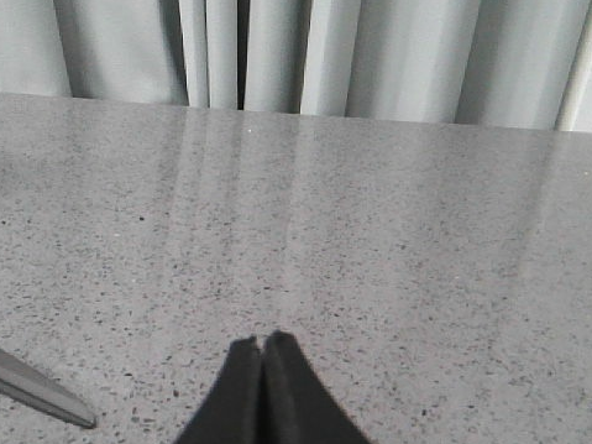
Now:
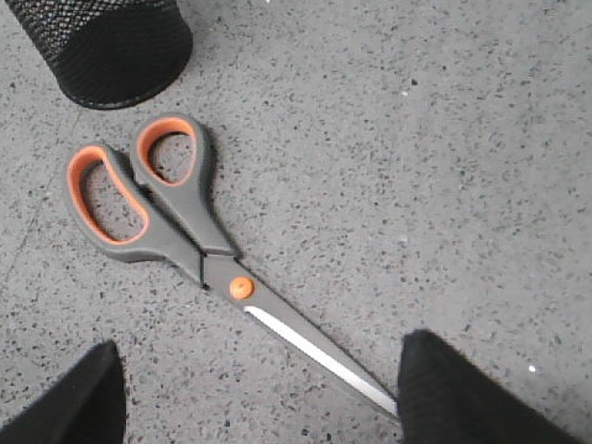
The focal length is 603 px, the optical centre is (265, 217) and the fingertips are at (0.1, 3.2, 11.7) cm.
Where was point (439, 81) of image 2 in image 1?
[162, 219]
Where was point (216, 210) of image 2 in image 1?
out of view
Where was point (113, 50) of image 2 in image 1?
out of view
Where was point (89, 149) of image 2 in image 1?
out of view
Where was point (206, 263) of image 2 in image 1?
out of view
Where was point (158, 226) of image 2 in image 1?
out of view
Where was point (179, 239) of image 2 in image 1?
out of view
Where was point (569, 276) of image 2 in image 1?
[256, 323]
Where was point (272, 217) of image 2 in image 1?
out of view
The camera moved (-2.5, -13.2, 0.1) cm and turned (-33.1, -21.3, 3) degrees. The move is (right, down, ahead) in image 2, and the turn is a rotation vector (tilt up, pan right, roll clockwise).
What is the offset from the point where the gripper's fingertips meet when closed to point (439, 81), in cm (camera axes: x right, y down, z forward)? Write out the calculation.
Match in image 1: (162, 219)
Lens distortion: small
Without the rotation = (162, 219) rotated by (33.1, 21.3, -3) degrees = (387, -179)
Shift in y = -179 - 81 = -260 px
Pixels from centre = -179 - 217 = -396 px
Depth = (focal length × move down - pixels from centre × move ahead) / shift = (603 × (-13.2) - (-396) × 0.1) / (-260) = (-7959.6 - (-39.6)) / (-260) = -7920 / (-260) = 30.5 cm
Right of the camera = (x - centre x) × depth / focal length = (439 - 265) × 30.5 / 603 = 8.8 cm
Down from the camera = (y - centre y) × depth / focal length = (81 - 217) × 30.5 / 603 = -6.9 cm
From the fingertips = (right, down, depth) - fingertips = (8.8, -6.9, 30.5) - (0.1, 3.2, 11.7) = (8.7, -10.1, 18.8) cm
Would the fingertips close on that exact spot? no
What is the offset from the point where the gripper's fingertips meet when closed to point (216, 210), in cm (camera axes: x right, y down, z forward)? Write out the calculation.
Match in image 1: out of view, so can't triangulate
Depth ≈ 28.9 cm
Right of the camera = (x - centre x) × depth / focal length = (216 - 265) × 28.9 / 603 = -2.3 cm
Down from the camera = (y - centre y) × depth / focal length = (210 - 217) × 28.9 / 603 = -0.3 cm
From the fingertips = (right, down, depth) - fingertips = (-2.3, -0.3, 28.9) - (0.1, 3.2, 11.7) = (-2.4, -3.5, 17.2) cm
Would the fingertips close on that exact spot? no
